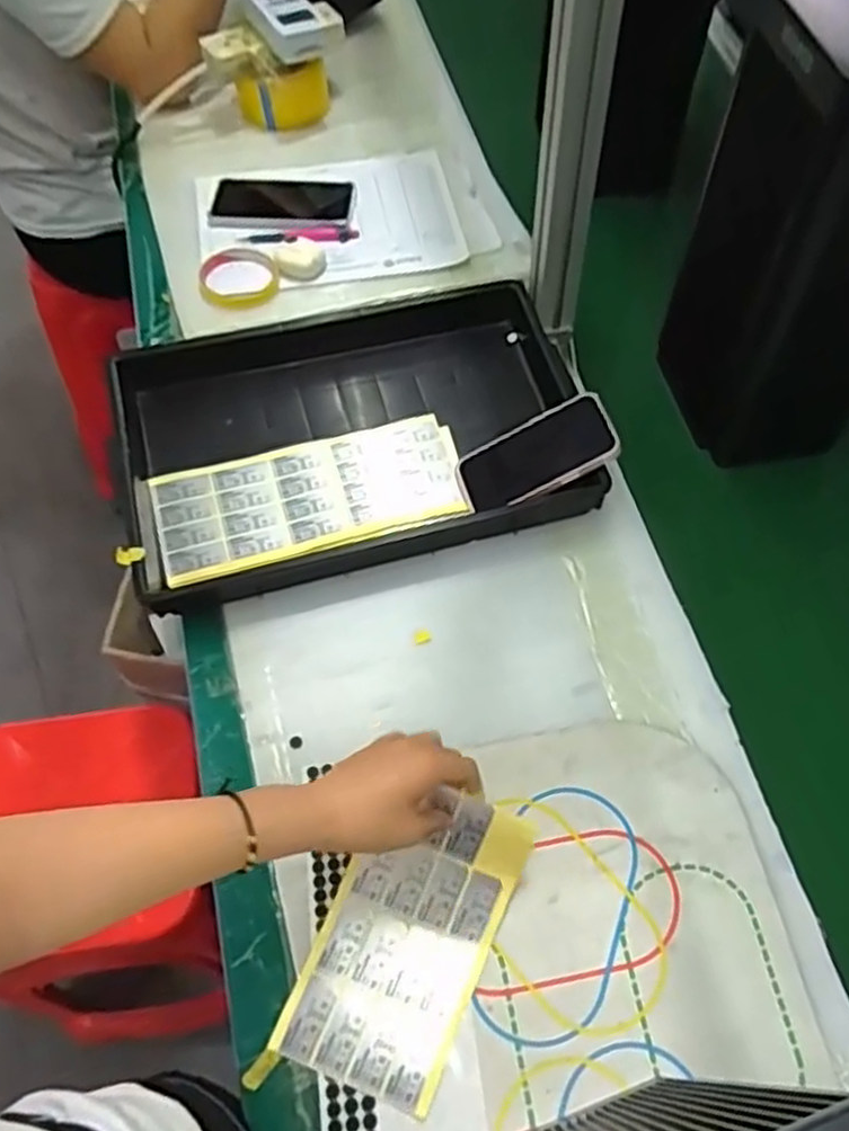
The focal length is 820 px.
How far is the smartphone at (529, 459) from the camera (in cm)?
76.3
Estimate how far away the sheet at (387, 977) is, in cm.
57.5
